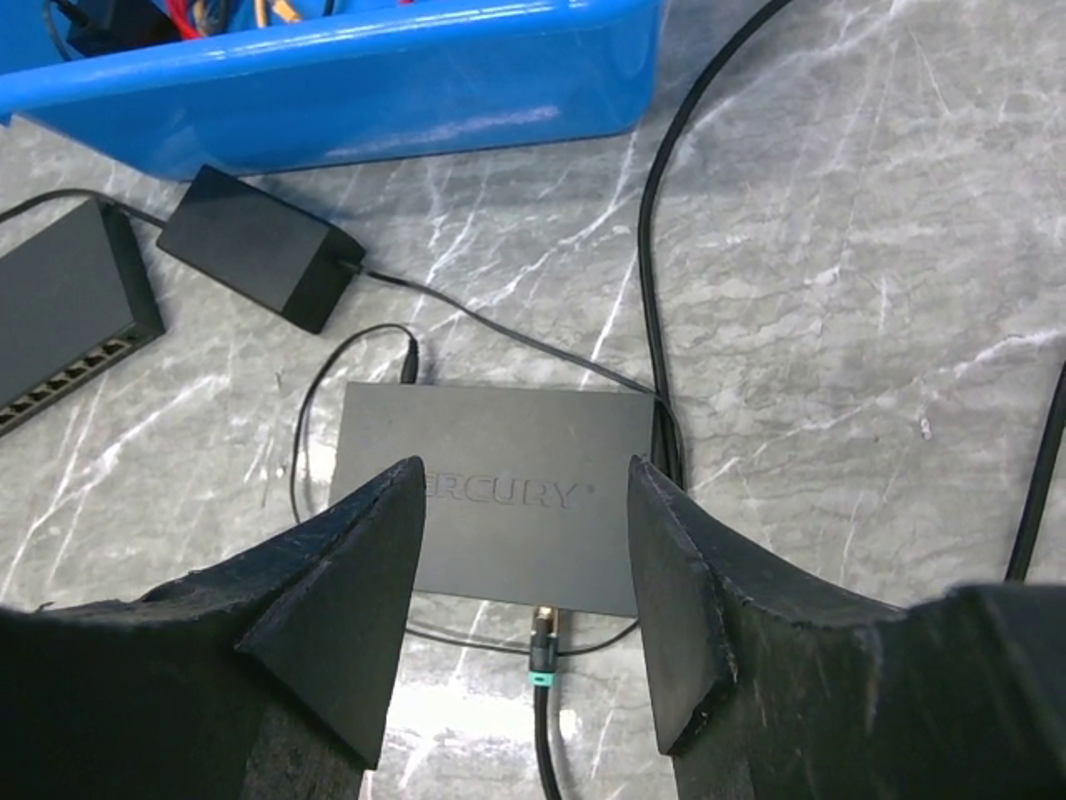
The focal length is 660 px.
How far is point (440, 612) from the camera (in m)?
0.327
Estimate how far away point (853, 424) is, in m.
0.299
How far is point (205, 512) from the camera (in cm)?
37.2
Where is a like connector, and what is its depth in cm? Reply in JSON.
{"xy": [542, 637], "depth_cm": 29.4}
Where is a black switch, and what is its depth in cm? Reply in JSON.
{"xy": [498, 492], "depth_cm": 30.5}
